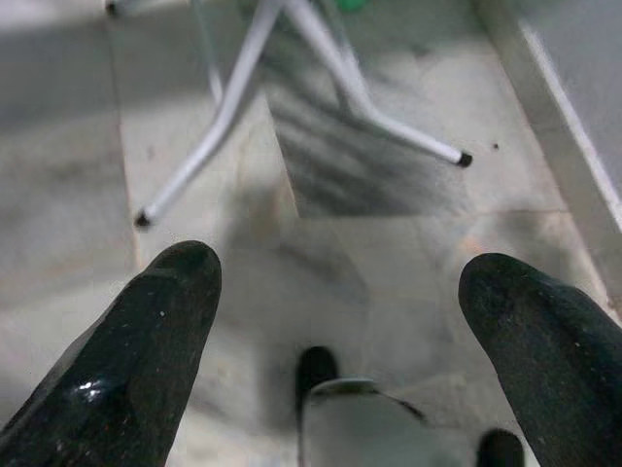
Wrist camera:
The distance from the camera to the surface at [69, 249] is 66.9 centimetres.
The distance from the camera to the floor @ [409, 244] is 69.1 centimetres.
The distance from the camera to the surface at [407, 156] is 74.2 centimetres.
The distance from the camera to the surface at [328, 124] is 75.1 centimetres.
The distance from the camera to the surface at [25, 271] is 65.9 centimetres.
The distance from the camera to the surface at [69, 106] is 78.2 centimetres.
